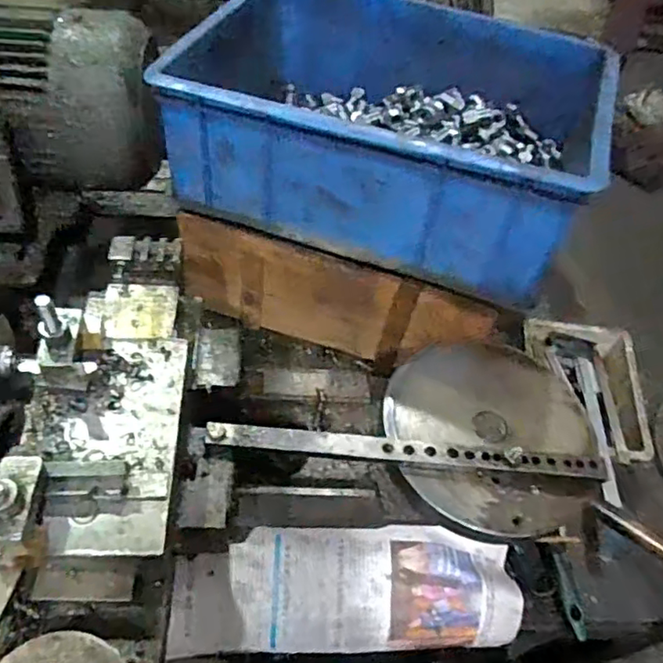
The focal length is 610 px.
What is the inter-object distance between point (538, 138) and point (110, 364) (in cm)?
54.1

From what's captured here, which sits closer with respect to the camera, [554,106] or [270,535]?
[270,535]

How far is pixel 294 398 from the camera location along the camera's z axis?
57.7 centimetres

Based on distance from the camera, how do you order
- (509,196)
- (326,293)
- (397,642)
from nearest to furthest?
(509,196) < (397,642) < (326,293)

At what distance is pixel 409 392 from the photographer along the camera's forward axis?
560 mm

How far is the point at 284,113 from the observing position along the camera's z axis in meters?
0.51

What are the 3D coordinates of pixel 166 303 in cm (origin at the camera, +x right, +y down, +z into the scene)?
(-15.7, -2.7, 56.6)

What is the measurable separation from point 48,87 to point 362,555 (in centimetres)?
55.7

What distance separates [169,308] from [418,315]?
0.27 meters

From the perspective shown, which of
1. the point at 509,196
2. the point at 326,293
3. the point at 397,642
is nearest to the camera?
the point at 509,196

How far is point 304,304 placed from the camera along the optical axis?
695 mm

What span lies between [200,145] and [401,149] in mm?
196

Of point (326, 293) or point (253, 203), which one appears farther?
point (326, 293)

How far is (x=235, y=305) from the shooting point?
0.72m

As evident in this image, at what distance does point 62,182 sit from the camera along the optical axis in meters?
0.67

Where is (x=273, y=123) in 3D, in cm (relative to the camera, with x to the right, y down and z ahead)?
(-5.0, -18.0, 52.3)

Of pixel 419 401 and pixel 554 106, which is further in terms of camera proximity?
pixel 554 106

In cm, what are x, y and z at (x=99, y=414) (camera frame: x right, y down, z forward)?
(-17.6, 6.3, 44.8)

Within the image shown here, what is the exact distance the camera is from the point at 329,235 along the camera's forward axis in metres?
0.59

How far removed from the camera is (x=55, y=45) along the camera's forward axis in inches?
23.61

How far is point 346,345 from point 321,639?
31.7 centimetres

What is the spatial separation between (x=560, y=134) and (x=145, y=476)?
0.59 metres

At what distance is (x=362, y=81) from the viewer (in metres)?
0.75
